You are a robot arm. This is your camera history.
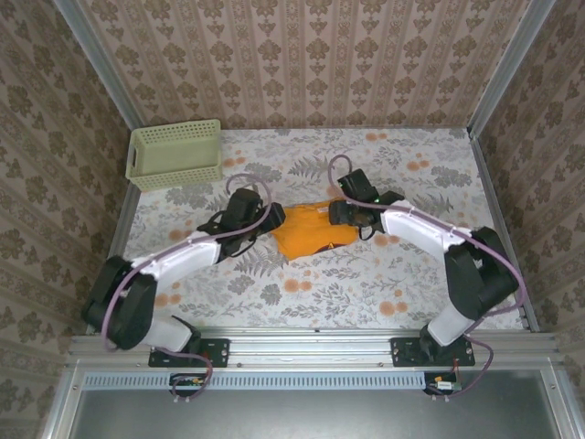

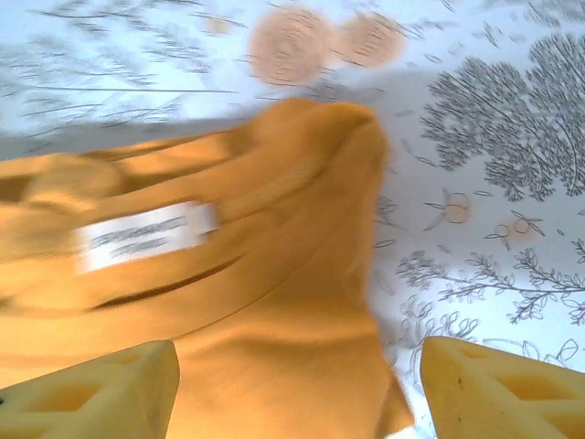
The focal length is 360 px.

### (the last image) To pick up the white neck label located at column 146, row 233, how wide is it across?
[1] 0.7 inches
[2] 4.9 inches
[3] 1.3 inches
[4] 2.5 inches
[1] 0.7 inches

